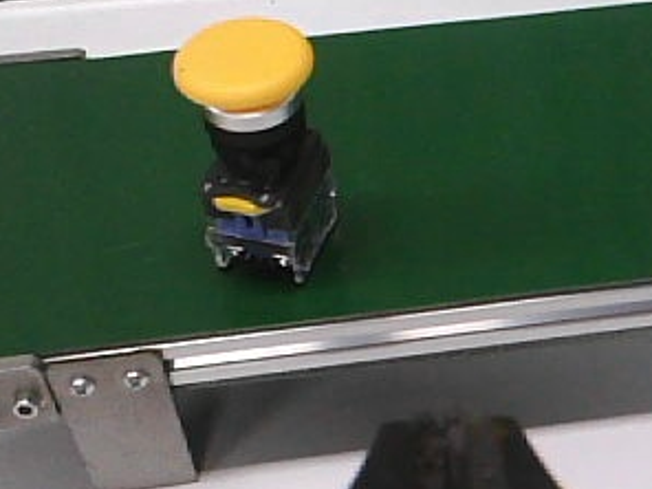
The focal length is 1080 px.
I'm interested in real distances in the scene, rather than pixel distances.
What's the straight distance from the point at (531, 20) over to the point at (386, 38)? Reply in plain English. From the point at (531, 20) to the point at (386, 38) it is 5.9 centimeters.
What's the depth to the point at (386, 38)? Reply in plain English. The scene depth at the point at (386, 38) is 42.6 centimeters.
Tell me how far it is between the point at (113, 148) and the point at (45, 98). Reply in plain English. The direct distance between the point at (113, 148) and the point at (45, 98) works out to 4.3 centimeters.
How far from the point at (366, 238) is the point at (589, 100)? Reply in plain English. The distance of the point at (589, 100) from the point at (366, 238) is about 10.5 centimeters.
